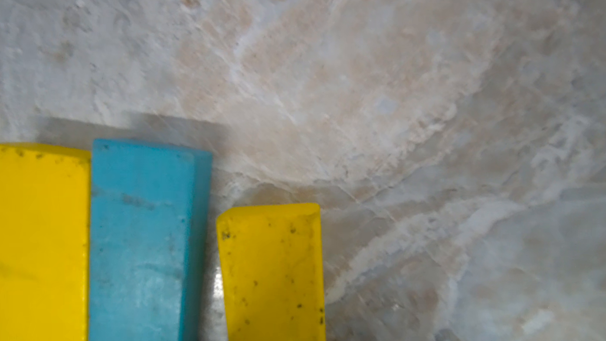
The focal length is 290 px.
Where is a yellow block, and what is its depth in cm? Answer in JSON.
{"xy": [269, 238], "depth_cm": 8.0}
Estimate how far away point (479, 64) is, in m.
0.087
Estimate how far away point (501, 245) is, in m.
0.095
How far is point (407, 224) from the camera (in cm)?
9.5
